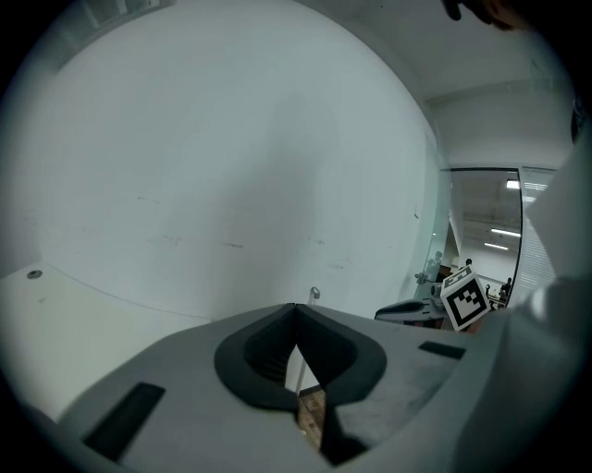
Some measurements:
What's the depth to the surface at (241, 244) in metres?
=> The z-distance from the camera to the surface at (241, 244) is 0.380 meters.
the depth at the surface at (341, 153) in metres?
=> The photo places the surface at (341, 153) at a depth of 0.467 meters.
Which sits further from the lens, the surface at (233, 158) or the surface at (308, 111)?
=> In this photo, of the surface at (308, 111) and the surface at (233, 158), the more distant one is the surface at (308, 111).
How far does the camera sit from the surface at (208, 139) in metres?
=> From where the picture was taken, the surface at (208, 139) is about 0.291 meters away.
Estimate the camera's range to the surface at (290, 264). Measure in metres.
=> The surface at (290, 264) sits 0.455 meters from the camera.
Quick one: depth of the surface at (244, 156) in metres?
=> The surface at (244, 156) has a depth from the camera of 0.340 meters.
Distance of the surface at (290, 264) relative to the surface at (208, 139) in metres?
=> The Euclidean distance from the surface at (208, 139) to the surface at (290, 264) measures 0.445 meters.
